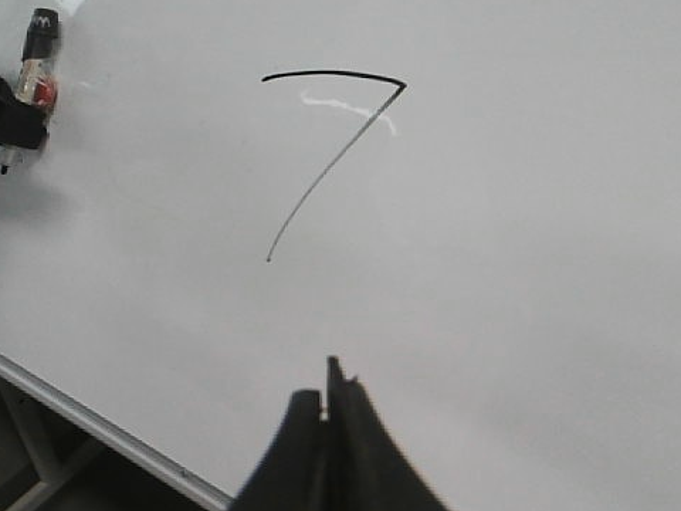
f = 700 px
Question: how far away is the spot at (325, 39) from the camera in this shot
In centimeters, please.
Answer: Close to 46.1 cm.

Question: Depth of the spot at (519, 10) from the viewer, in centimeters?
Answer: Roughly 39.7 cm from the viewpoint.

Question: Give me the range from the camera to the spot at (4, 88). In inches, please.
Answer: Close to 21.6 in.

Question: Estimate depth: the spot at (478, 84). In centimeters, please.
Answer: It's roughly 40.8 cm from the lens.

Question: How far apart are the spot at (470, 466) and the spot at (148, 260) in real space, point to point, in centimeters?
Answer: Approximately 28.6 cm.

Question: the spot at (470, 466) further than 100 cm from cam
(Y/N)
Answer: N

